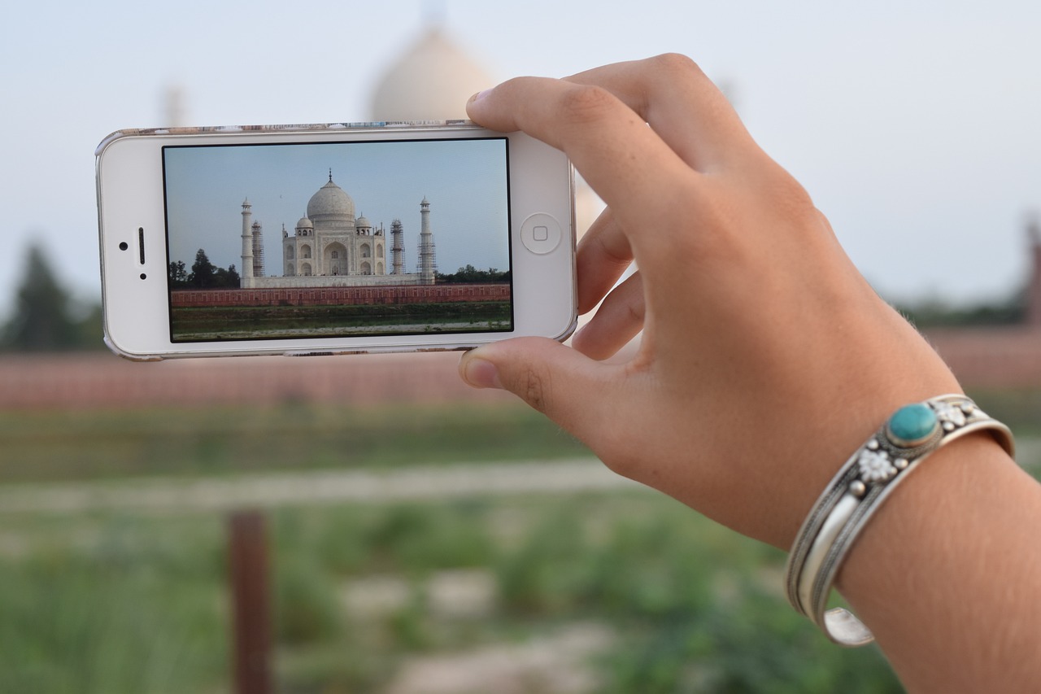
* **the silver bangle bracelet observed depth (centimeters):** 31.2
* **deeper object, the white smartphone vs the spot at pixel column 677, row 184:** white smartphone
* **straight-line distance the spot at pixel column 677, row 184 to the spot at pixel column 632, row 376 (centimeters):** 4.7
* **depth of the spot at pixel column 632, row 376 (centimeters):** 34.6
* **the spot at pixel column 667, row 423 depth (centimeters):** 34.0
* **range to the spot at pixel column 959, row 493 (centimeters):** 31.4
